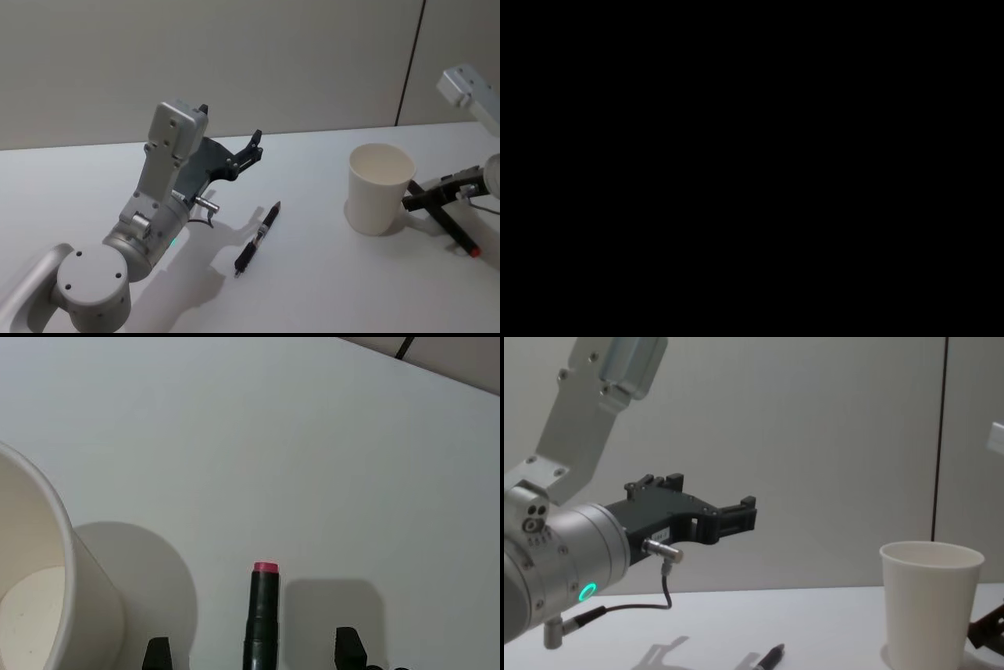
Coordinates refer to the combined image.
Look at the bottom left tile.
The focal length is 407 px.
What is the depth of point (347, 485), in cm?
23.3
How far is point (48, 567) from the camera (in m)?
0.200
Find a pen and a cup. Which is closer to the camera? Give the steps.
Pen: pixel (264, 591), depth ≈ 20.4 cm
Cup: pixel (89, 610), depth ≈ 11.8 cm
Depths: 11.8 < 20.4
Answer: cup
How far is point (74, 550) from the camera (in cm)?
10.2
